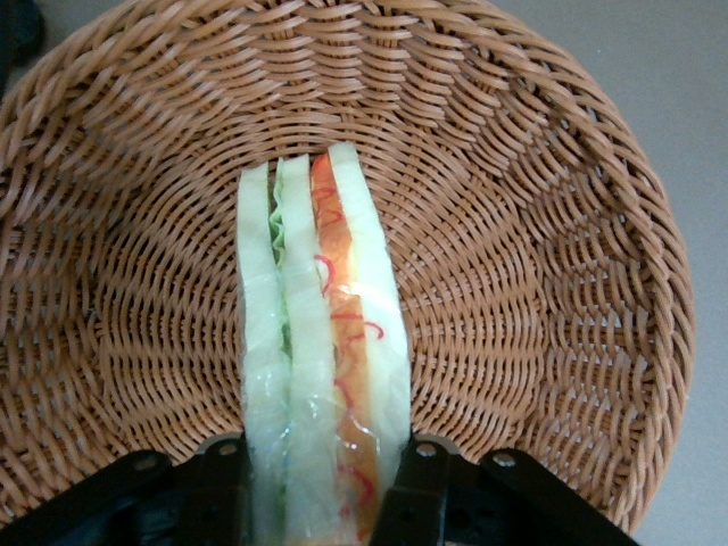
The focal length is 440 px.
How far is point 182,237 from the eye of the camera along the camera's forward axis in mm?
201

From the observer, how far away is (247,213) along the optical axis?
16.2 centimetres

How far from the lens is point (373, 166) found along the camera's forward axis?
198 millimetres

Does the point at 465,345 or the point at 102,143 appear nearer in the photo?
the point at 102,143

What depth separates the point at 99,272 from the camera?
20.3 centimetres

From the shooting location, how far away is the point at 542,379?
0.21 meters

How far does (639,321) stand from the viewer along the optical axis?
0.574 feet

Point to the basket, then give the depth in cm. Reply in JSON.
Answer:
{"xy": [546, 286], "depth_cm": 20.9}

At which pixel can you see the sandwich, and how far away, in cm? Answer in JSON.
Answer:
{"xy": [324, 320], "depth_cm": 13.6}

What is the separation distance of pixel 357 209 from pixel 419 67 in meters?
0.07

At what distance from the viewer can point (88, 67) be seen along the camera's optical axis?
0.499 feet

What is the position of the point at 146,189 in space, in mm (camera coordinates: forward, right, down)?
(200, -101, -41)

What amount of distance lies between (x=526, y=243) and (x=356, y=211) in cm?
9.3

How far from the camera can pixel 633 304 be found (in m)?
0.18

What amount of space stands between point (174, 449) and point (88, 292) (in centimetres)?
8.4

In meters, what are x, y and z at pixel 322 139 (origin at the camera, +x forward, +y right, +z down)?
(0.197, -0.020, -0.063)

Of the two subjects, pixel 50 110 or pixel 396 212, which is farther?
pixel 396 212

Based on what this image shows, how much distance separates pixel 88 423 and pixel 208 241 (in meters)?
0.10
